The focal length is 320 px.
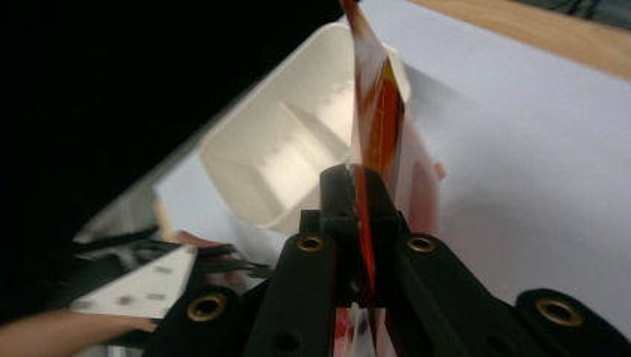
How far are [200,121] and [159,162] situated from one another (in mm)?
257

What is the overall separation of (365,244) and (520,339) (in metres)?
0.038

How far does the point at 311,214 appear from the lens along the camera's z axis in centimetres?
9.7

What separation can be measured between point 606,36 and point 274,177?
0.409 metres

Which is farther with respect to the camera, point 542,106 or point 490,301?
point 542,106

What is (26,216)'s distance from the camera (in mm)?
1233

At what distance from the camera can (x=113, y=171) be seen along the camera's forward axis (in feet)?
4.313

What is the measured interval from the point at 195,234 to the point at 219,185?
12.4cm

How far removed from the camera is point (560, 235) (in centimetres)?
26.9

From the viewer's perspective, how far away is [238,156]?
43.0 cm

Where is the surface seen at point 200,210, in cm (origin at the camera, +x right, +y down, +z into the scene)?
(-17.0, 4.8, 48.0)

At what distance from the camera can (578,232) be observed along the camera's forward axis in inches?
10.42

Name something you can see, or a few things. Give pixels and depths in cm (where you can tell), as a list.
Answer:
- tray [287, 159]: 44.5 cm
- bag [377, 134]

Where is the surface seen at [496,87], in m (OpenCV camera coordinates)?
(0.201, -0.101, 0.356)

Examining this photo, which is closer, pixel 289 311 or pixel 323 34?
pixel 289 311

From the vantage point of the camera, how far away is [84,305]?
0.256 metres

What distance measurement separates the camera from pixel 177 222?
0.490 meters

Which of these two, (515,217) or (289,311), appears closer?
(289,311)
